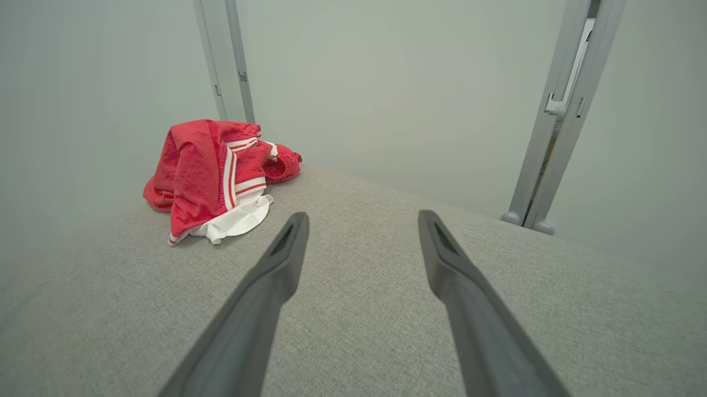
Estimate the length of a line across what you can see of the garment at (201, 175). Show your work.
Actual size ~ 16.7 cm
Endpoints: (163, 148), (262, 219)
Size in the image = sqrt((262 - 163)**2 + (219 - 148)**2) = 122 px
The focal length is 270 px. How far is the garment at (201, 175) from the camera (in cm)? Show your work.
Depth = focal length * actual size / size in the image = 270 * 16.7 / 122 = 37.0 cm
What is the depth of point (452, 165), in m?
0.668
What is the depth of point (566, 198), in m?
0.548
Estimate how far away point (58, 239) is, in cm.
33.9
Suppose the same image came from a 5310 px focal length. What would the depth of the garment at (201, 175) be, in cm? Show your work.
Depth = focal length * actual size / size in the image = 5310 * 16.7 / 122 = 726.9 cm
